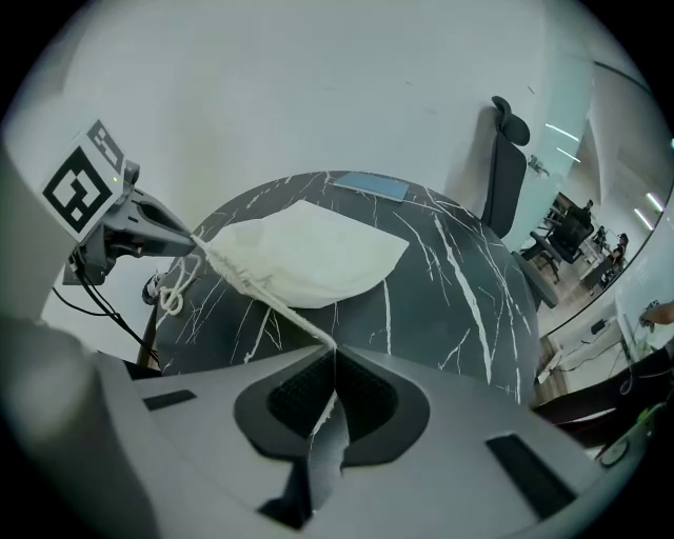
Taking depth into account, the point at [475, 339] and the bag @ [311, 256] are 27 cm apart.
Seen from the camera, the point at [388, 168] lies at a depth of 58 cm.
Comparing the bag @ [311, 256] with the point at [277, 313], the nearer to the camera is the point at [277, 313].
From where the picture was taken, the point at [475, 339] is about 16 cm away.
